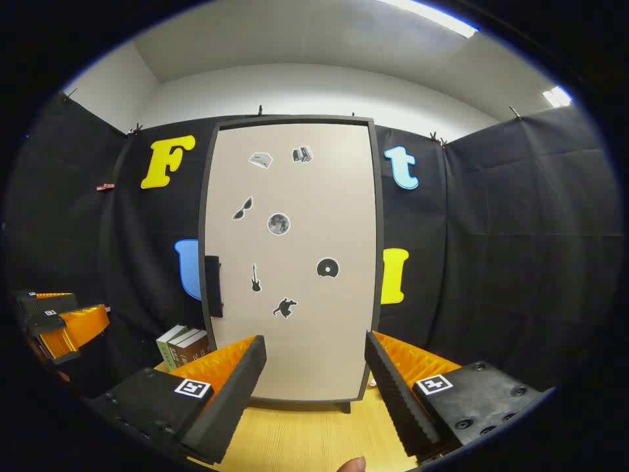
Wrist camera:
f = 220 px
Based on this photo, what's the distance between pixel column 217, row 127 and the cabinet door at column 290, row 262? Measure in centimetres.
=> 38.1
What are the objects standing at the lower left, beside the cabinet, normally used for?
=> They look like books, which are normally used for reading.
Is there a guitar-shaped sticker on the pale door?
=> Yes, there is a small dark guitar sticker on the door.
Between the cabinet door at column 290, row 262 and pixel column 477, row 282, which is at greater depth?
=> pixel column 477, row 282
Of pixel column 207, row 227 and pixel column 405, row 195, which is a longer way from the camera?
=> pixel column 405, row 195
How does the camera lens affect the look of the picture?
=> The wide fisheye lens bends straight lines and leaves the corners dark.
